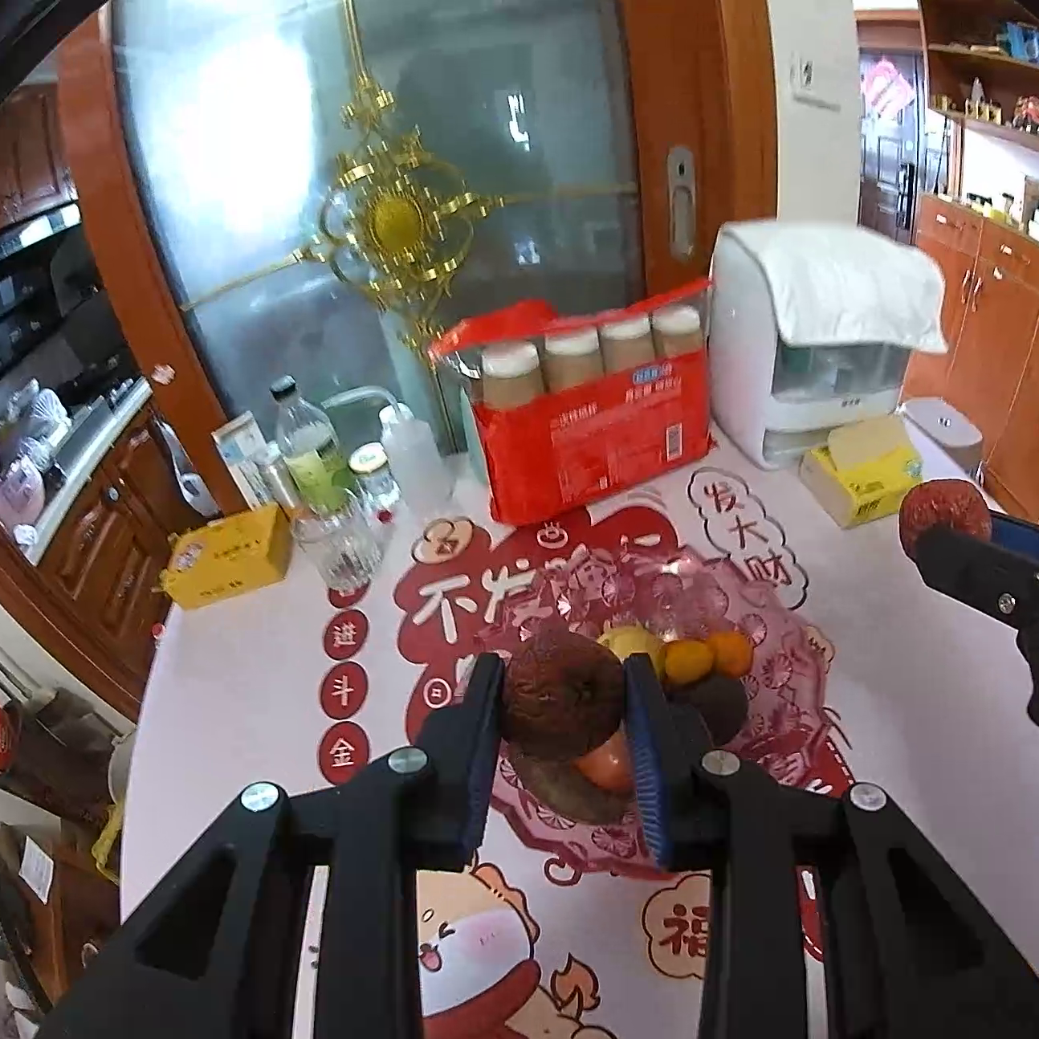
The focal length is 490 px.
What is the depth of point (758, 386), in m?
0.503
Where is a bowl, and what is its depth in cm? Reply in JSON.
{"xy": [791, 643], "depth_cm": 35.6}
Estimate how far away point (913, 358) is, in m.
1.683
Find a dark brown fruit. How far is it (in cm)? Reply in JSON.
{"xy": [561, 703], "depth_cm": 10.1}
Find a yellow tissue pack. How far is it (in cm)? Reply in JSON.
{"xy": [866, 473], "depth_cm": 48.4}
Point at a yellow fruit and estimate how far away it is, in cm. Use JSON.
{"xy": [626, 637], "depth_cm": 36.5}
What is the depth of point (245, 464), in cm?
57.1
